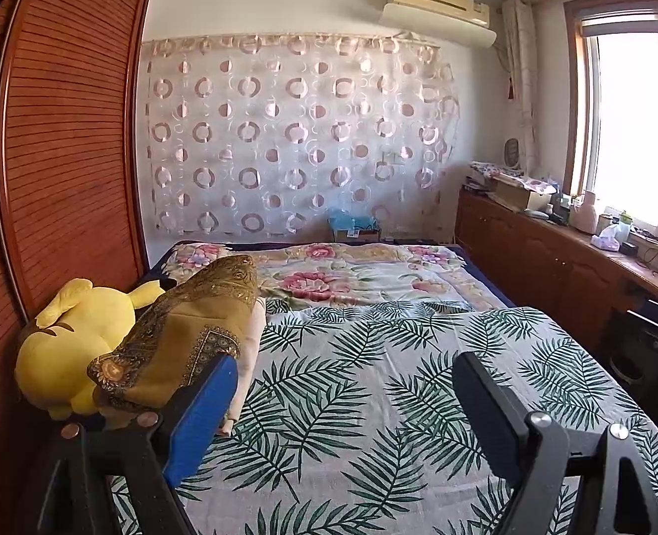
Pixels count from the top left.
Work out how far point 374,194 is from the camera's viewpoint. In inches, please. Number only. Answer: 82.2
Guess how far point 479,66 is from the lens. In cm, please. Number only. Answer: 177.9
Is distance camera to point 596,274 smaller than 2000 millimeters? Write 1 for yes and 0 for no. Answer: 1
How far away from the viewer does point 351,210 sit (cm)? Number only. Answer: 211.4
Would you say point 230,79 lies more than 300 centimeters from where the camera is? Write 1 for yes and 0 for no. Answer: 0
